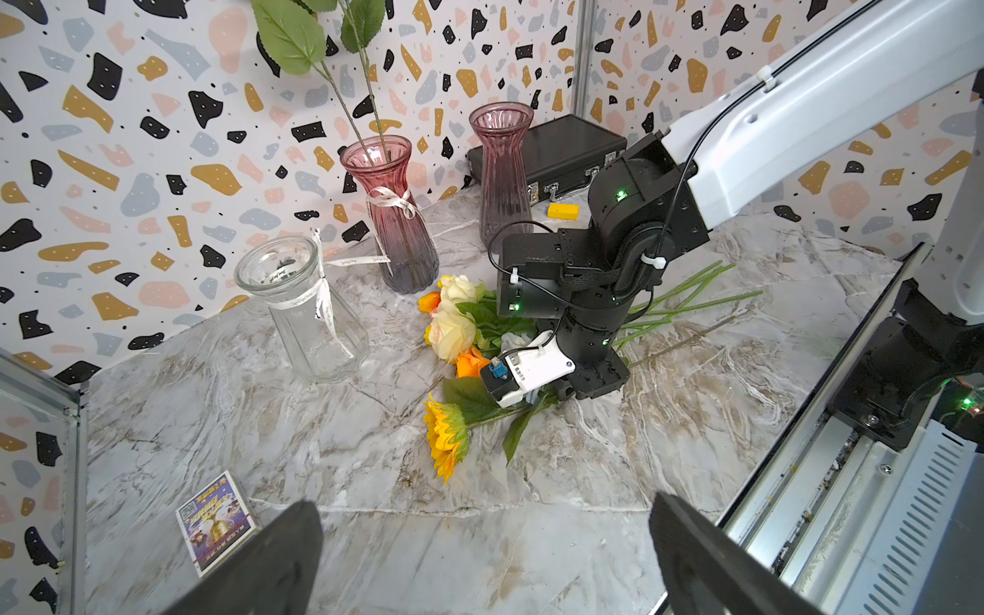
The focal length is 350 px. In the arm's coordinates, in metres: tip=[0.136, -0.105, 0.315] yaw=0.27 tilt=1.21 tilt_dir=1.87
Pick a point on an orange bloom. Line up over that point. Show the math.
Orange bloom: at (467, 362)
Spot straight below the gripper: below the picture
Gap right in the picture ≈ -0.043 m
Gap up in the picture ≈ 0.234 m
Picture right, in the arm's axes = (cos(yaw), sin(yaw)) = (cos(0.27), sin(0.27)) = (0.964, 0.267)
Picture up, in the arm's axes = (-sin(yaw), cos(yaw)) = (-0.267, 0.964)
Move = gap right × picture right + gap up × picture up = -0.043 × (0.964, 0.267) + 0.234 × (-0.267, 0.964) = (-0.104, 0.214) m
Target = tip + move = (0.136, -0.105) + (-0.104, 0.214) = (0.032, 0.109) m
Length of the move = √((-0.104)² + 0.214²) = 0.238 m
Lined up to begin with (within 0.02 m)? 0.238 ≥ 0.02, so no
